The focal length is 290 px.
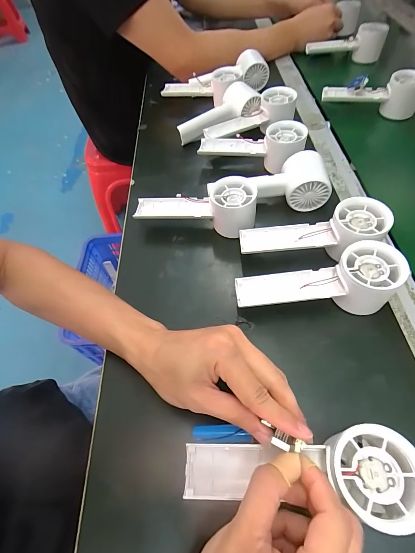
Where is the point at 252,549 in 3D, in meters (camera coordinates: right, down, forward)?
(0.025, 0.153, 0.160)

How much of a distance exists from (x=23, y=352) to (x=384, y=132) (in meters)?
1.516

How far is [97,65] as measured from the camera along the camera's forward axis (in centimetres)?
61.1

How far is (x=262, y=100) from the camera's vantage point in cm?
46.2

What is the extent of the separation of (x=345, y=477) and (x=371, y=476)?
0.018 meters

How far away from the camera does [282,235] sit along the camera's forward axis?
0.342 meters

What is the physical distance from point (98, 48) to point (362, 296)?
67.7cm

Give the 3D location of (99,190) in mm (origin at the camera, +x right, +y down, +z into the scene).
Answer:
(-407, -327, 1080)

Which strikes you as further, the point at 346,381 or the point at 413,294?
the point at 413,294

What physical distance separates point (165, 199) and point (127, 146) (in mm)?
505

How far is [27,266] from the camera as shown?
0.310 metres

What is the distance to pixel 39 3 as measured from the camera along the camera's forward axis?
57.1 cm

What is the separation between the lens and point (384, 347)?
0.279 metres

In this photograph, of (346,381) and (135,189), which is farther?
(135,189)

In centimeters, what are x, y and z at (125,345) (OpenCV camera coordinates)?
(-7.1, 5.9, 24.5)

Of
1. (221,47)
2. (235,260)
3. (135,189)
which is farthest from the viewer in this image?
(221,47)

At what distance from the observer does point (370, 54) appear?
2.104 feet

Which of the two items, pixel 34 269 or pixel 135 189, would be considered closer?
pixel 34 269

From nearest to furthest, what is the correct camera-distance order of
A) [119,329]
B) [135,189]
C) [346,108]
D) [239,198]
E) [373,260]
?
[119,329], [373,260], [239,198], [135,189], [346,108]

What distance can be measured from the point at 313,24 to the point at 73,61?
530 millimetres

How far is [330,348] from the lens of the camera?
287 millimetres

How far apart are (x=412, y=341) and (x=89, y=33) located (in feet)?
2.483

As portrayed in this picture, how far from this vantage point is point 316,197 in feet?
1.209
